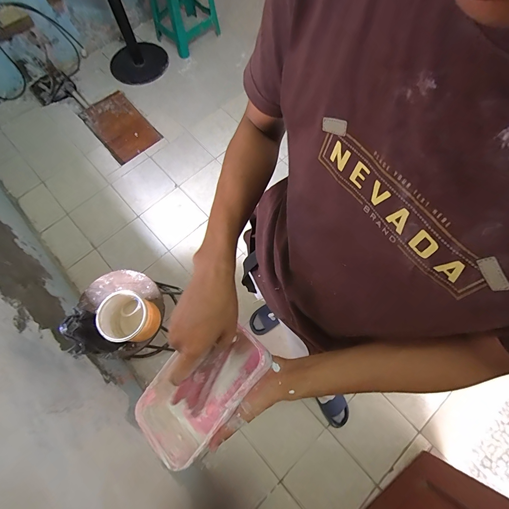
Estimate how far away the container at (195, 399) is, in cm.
41.9
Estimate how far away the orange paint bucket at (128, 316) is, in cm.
98.6
